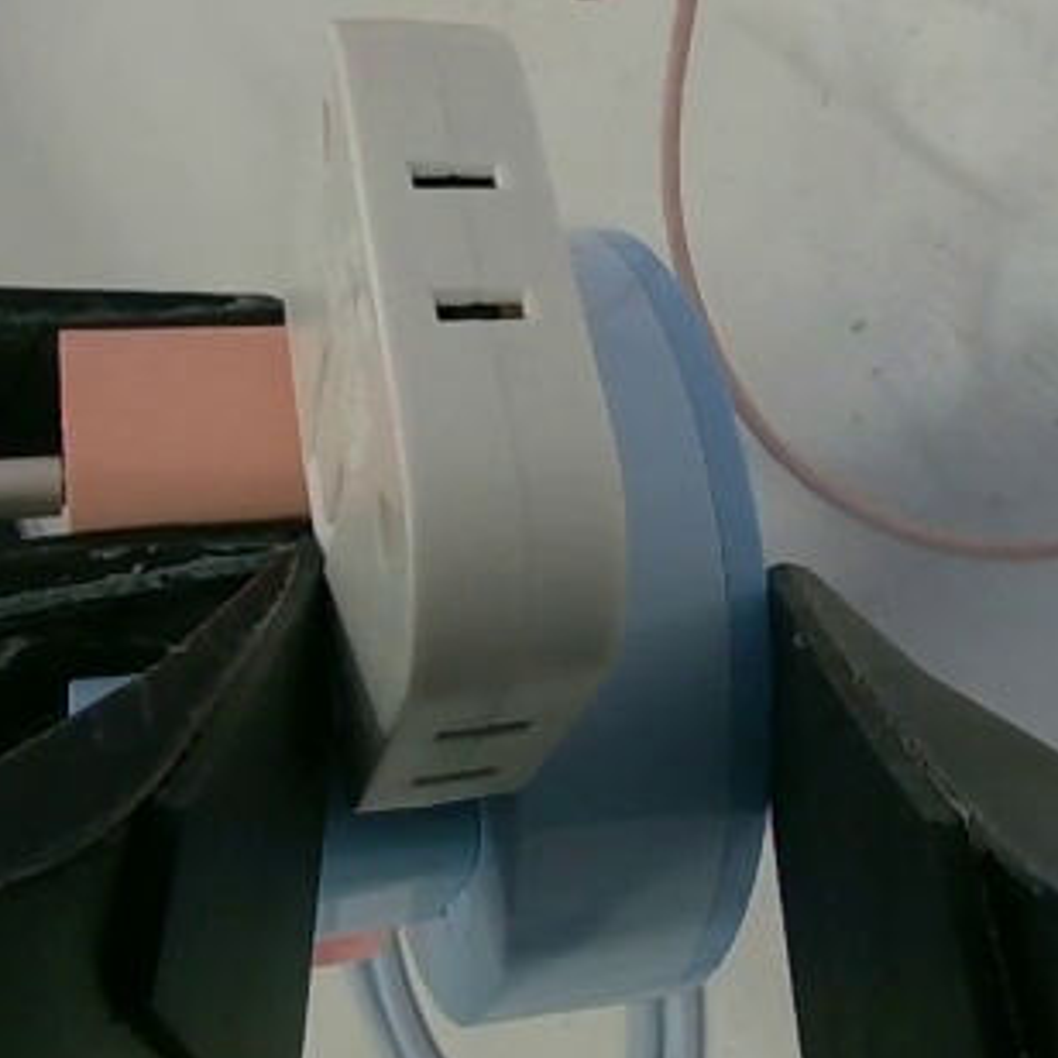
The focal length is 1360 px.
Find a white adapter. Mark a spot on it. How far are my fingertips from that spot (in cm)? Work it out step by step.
Where the fingertips would meet: pixel (557, 593), depth: about 14.9 cm
White adapter: pixel (455, 427), depth: about 9.8 cm
Ahead = object depth - fingertip depth = 9.8 - 14.9 = -5.1 cm
Right of the fingertips: about -0.7 cm
Down from the fingertips: about -1.8 cm
Total distance = sqrt(ahead^2 + right^2 + down^2) = sqrt((-5.1)^2 + (-0.7)^2 + (-1.8)^2) = 5.5 cm
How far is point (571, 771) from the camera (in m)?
0.132
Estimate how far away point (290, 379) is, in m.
0.164
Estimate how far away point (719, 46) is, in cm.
27.2
